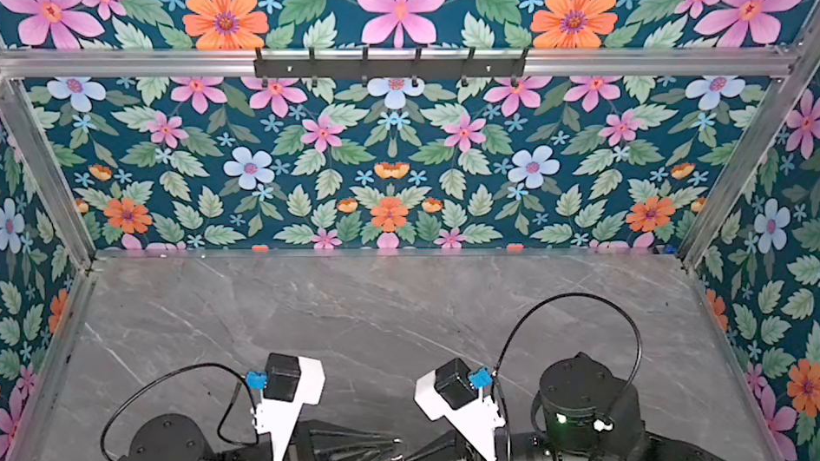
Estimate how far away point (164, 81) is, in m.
0.986
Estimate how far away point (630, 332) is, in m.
1.118
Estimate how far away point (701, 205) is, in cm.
118.7
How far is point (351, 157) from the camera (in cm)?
110.6
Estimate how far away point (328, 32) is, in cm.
93.1
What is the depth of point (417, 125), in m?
1.059
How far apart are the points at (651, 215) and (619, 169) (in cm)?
14.0
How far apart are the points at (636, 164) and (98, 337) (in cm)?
99.2
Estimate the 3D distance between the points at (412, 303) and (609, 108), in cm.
45.8
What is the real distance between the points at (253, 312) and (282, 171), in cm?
25.6
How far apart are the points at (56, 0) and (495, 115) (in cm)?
67.6
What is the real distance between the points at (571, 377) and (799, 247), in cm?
71.0
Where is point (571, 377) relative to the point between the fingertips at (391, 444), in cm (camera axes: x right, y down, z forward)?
13.9, -7.0, -7.5
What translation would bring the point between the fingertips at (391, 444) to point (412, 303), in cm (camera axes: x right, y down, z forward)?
6.9, -13.7, 56.9
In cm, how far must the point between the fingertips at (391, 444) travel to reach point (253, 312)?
61.6
